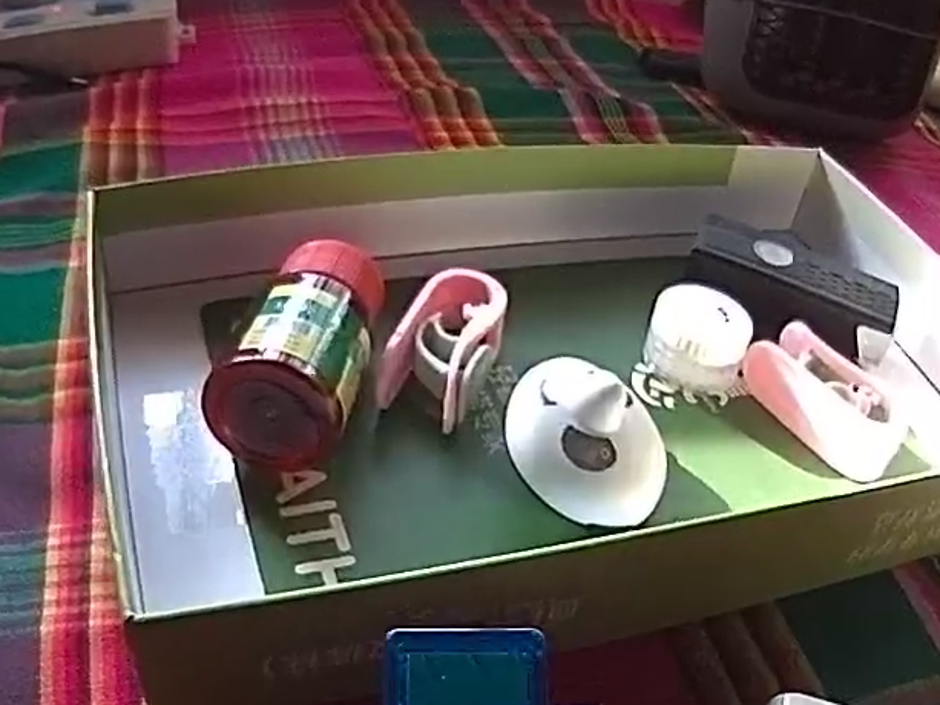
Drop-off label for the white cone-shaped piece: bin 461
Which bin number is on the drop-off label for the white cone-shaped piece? The label says bin 461.
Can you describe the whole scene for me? A shallow green and white box sits on a brightly coloured striped and checked cloth. Inside it are a jar with a red lid, two pink and white clip-like objects, a white cone-shaped piece with a wide rim, a small round white container and a long black object. Part of a blue-edged object shows at the bottom, and a dark object stands in the background.
the red-capped jar at (x=299, y=367), width
Round it. Roughly 3 centimetres.
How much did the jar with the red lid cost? I can't tell the jar's price from the photo.
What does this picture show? It shows an open, shallow box holding a jar and several small pink, white and black items, set on a colourful patterned cloth.
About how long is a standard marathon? About 42.2 kilometres.
